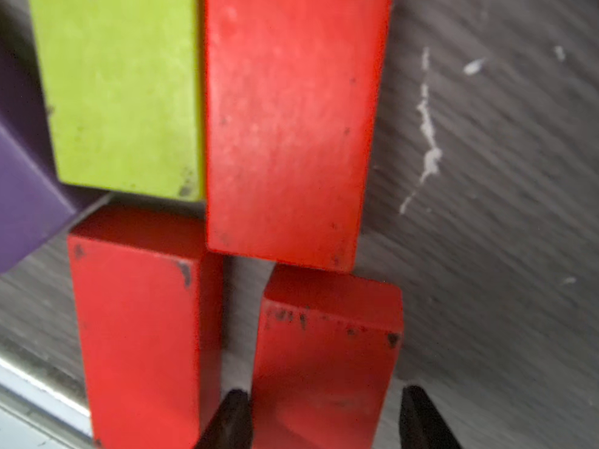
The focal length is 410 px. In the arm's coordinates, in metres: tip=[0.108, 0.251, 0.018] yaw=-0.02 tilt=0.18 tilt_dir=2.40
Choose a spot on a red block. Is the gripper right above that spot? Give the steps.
Red block: at (325, 336)
Going straight down, the gripper lands at: (337, 405)
Gap right in the image ≈ -0.001 m
Gap up in the image ≈ 0.022 m
Image right, in the arm's axes = (cos(yaw), sin(yaw)) = (cos(-0.02), sin(-0.02)) = (1.000, -0.020)
Image up, in the arm's axes = (-sin(yaw), cos(yaw)) = (0.020, 1.000)
Move = gap right × image right + gap up × image up = -0.001 × (1.000, -0.020) + 0.022 × (0.020, 1.000) = (-0.001, 0.022) m
Goal = tip + move = (0.108, 0.251) + (-0.001, 0.022) = (0.107, 0.273) m
Distance to move = √((-0.001)² + 0.022²) = 0.022 m
Lined up (within 0.02 m)? 0.022 ≥ 0.02, so no
